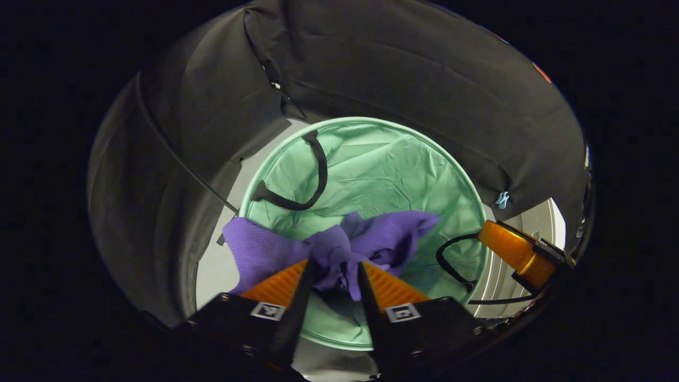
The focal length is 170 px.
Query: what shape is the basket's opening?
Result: the opening is round.
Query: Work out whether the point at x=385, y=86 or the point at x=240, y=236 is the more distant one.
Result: The point at x=385, y=86.
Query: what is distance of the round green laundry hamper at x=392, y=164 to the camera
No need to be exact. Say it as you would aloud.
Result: Two hundred forty-seven millimetres.
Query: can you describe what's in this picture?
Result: a wrist camera view shows a gripper with orange fingers at a purple cloth over a mint green fabric basket with dark handles, with black fabric around it.
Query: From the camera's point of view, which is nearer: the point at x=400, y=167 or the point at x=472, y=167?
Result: The point at x=400, y=167.
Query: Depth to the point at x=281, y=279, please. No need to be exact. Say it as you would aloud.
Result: One hundred millimetres.
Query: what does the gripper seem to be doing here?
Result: it looks like it's handling a piece of clothing or cloth at a basket, either putting it in or taking it out.
